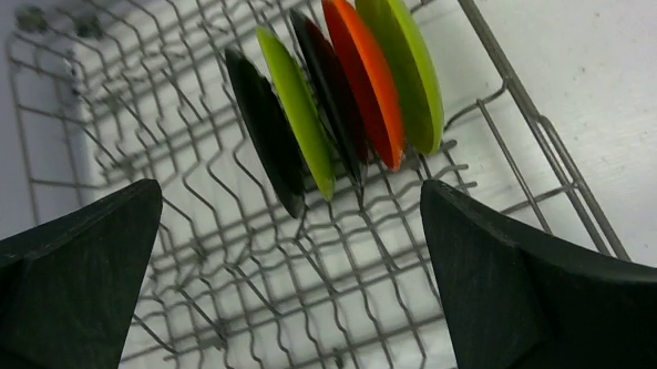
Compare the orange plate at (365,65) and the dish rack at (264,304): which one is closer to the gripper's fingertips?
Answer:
the orange plate
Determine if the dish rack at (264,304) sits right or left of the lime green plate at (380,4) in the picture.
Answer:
left
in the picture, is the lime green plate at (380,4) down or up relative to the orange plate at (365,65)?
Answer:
up
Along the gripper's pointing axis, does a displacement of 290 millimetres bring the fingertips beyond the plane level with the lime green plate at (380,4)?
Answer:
yes
